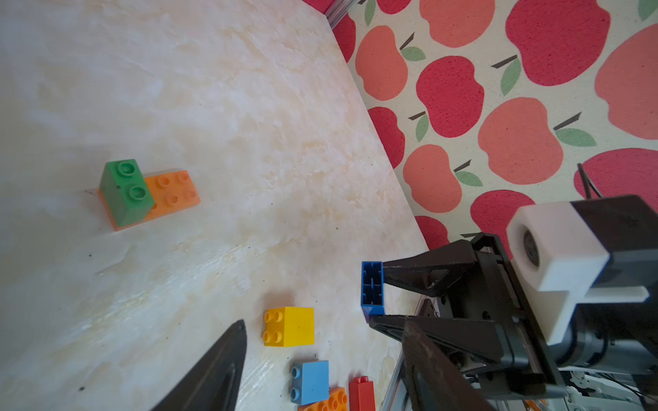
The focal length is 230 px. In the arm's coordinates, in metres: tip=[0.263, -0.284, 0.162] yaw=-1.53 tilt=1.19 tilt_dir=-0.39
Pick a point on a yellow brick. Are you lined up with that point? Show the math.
Yellow brick: at (289, 321)
Where the gripper would land, going straight down: (190, 340)
Gap right in the picture ≈ 0.074 m
Gap up in the picture ≈ 0.015 m
Picture right, in the arm's axes = (cos(yaw), sin(yaw)) = (cos(-1.53), sin(-1.53)) = (0.041, -0.999)
Picture up, in the arm's axes = (-sin(yaw), cos(yaw)) = (0.999, 0.041)
Move = gap right * picture right + gap up * picture up = 0.074 * (0.041, -0.999) + 0.015 * (0.999, 0.041) = (0.018, -0.073) m
Goal = tip + move = (0.263, -0.284) + (0.018, -0.073) = (0.281, -0.357) m
Distance to move = sqrt(0.018^2 + (-0.073)^2) = 0.075 m
Lined up (within 0.02 m)? 0.075 >= 0.02, so no
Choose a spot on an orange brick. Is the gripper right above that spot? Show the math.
Orange brick: at (172, 189)
Where the gripper would land, going straight down: (190, 340)
Gap right in the picture ≈ -0.050 m
Gap up in the picture ≈ 0.104 m
Picture right, in the arm's axes = (cos(yaw), sin(yaw)) = (cos(-1.53), sin(-1.53)) = (0.041, -0.999)
Picture up, in the arm's axes = (-sin(yaw), cos(yaw)) = (0.999, 0.041)
Move = gap right * picture right + gap up * picture up = -0.050 * (0.041, -0.999) + 0.104 * (0.999, 0.041) = (0.102, 0.054) m
Goal = tip + move = (0.263, -0.284) + (0.102, 0.054) = (0.365, -0.230) m
Distance to move = sqrt(0.102^2 + 0.054^2) = 0.115 m
Lined up (within 0.02 m)? 0.115 >= 0.02, so no
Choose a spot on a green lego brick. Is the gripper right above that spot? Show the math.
Green lego brick: at (124, 189)
Where the gripper would land, going straight down: (190, 340)
Gap right in the picture ≈ -0.078 m
Gap up in the picture ≈ 0.077 m
Picture right, in the arm's axes = (cos(yaw), sin(yaw)) = (cos(-1.53), sin(-1.53)) = (0.041, -0.999)
Picture up, in the arm's axes = (-sin(yaw), cos(yaw)) = (0.999, 0.041)
Move = gap right * picture right + gap up * picture up = -0.078 * (0.041, -0.999) + 0.077 * (0.999, 0.041) = (0.074, 0.081) m
Goal = tip + move = (0.263, -0.284) + (0.074, 0.081) = (0.337, -0.203) m
Distance to move = sqrt(0.074^2 + 0.081^2) = 0.110 m
Lined up (within 0.02 m)? 0.110 >= 0.02, so no
